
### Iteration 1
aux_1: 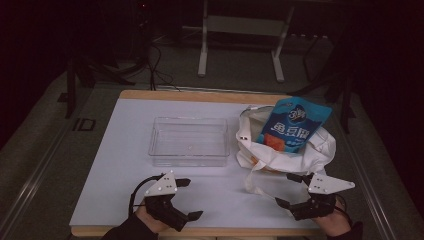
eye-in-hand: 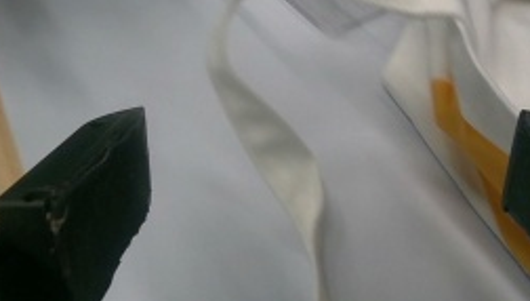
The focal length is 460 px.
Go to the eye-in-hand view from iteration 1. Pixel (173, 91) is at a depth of 10.6 inches.
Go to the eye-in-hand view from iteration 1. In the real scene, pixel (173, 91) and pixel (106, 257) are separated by 7.9 inches, point to point.

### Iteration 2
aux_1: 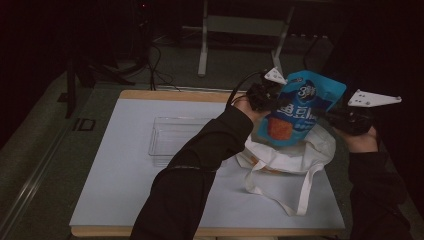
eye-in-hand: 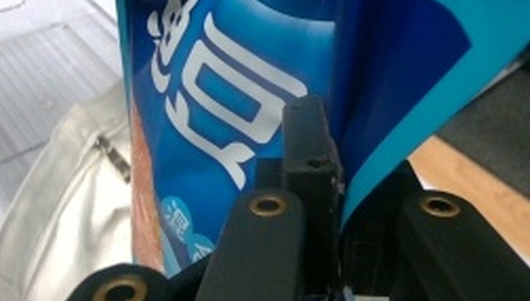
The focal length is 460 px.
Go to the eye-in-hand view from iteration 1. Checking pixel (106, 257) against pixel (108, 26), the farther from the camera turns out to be pixel (108, 26).
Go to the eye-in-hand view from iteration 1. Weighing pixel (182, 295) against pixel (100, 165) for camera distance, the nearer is pixel (100, 165).
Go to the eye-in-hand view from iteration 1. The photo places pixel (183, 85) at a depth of 10.7 inches.
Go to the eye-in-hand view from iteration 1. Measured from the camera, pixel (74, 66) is 11.1 inches away.
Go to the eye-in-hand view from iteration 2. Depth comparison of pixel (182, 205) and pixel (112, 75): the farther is pixel (112, 75).
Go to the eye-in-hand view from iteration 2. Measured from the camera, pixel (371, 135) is 3.0 inches away.
